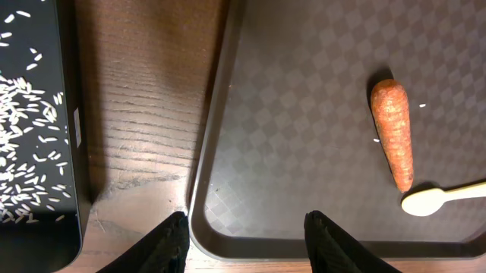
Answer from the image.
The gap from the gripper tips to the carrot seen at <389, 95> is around 0.161 m.
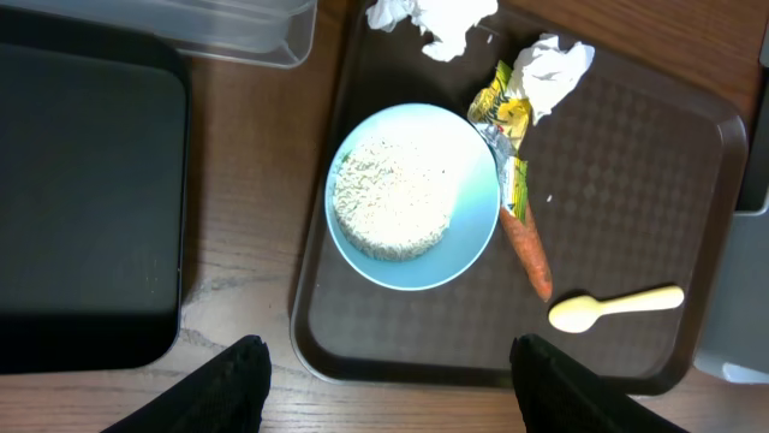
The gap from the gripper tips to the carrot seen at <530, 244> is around 0.243 m.
